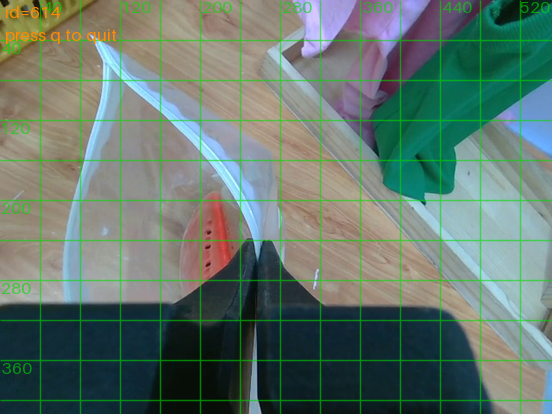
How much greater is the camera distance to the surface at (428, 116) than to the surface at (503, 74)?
Depth difference is 63 millimetres.
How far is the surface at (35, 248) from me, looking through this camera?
About 342 millimetres from the camera.
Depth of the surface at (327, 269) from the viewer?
427 millimetres.
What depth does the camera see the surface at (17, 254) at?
Roughly 336 millimetres from the viewpoint.
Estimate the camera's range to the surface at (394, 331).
The depth is 32 millimetres.
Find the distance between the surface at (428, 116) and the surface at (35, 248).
Best guess: 401 millimetres.
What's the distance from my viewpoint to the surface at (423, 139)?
About 331 millimetres from the camera.
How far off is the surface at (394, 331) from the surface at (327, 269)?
About 405 millimetres, straight-line.
